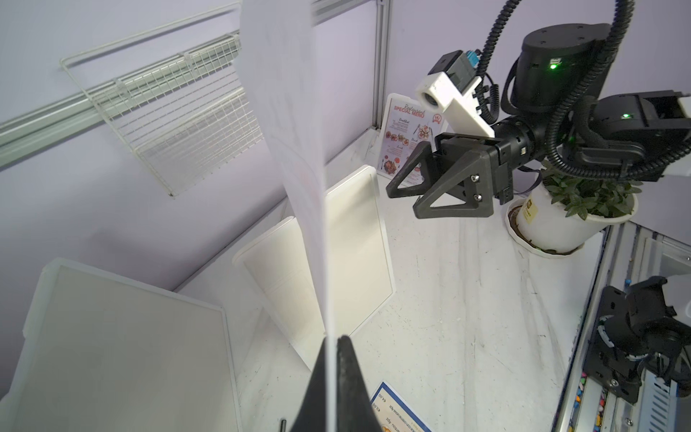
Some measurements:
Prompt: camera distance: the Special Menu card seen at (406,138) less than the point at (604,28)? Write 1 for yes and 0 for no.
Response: 0

